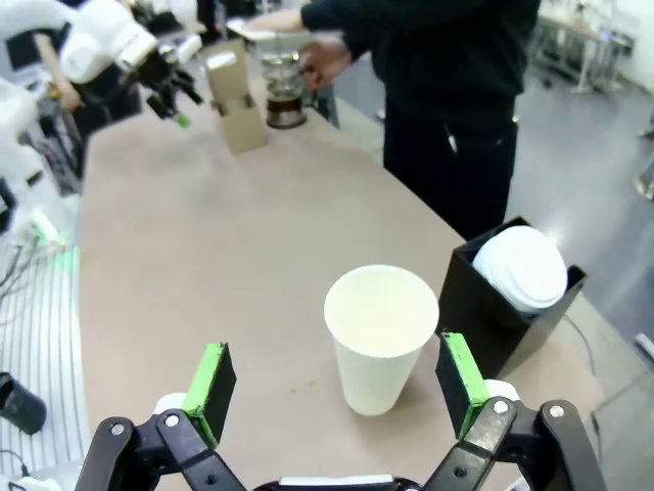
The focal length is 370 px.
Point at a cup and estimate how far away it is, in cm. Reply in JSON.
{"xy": [380, 339], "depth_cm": 34.8}
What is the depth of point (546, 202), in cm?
202.2
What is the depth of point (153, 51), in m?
0.578
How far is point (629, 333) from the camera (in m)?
1.366
